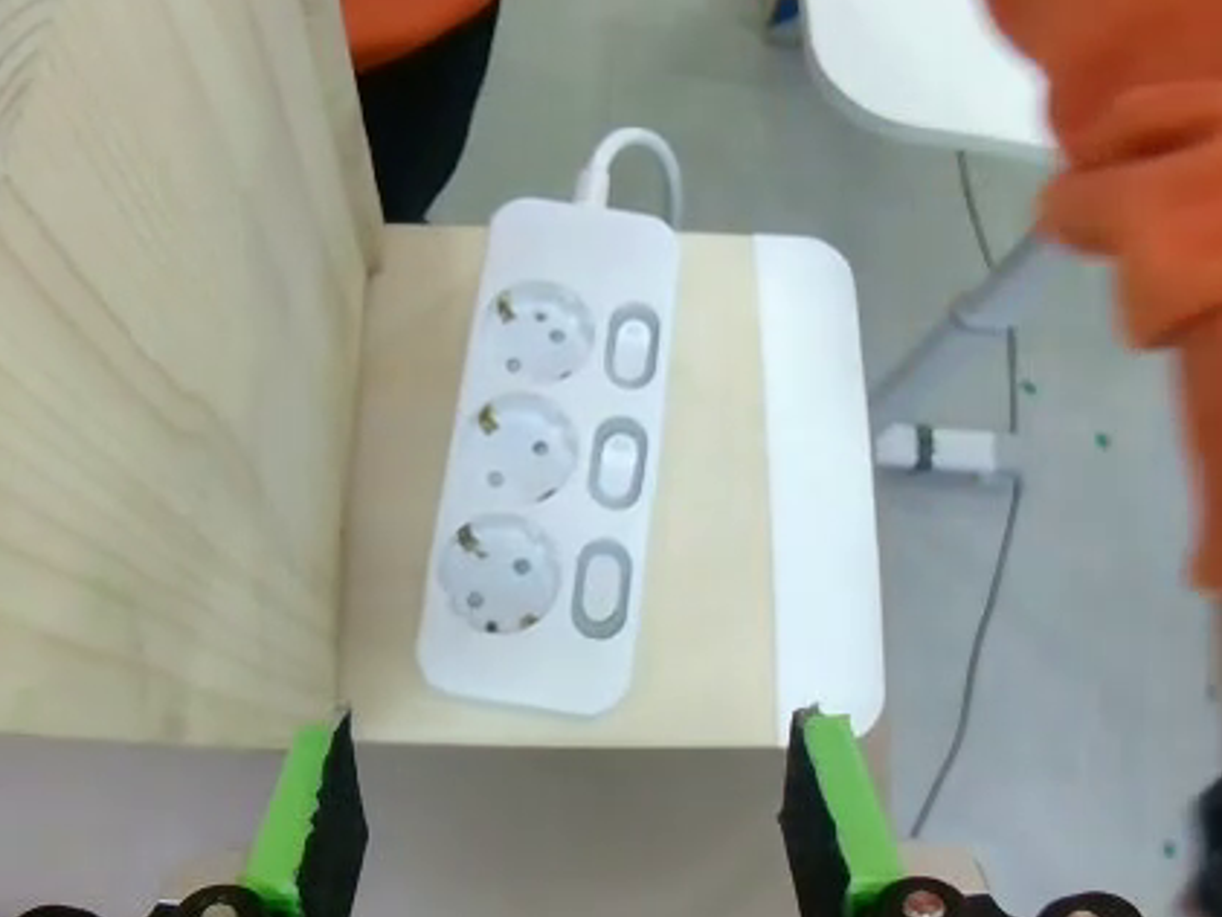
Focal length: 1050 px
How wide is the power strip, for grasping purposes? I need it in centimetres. 6.8 centimetres.
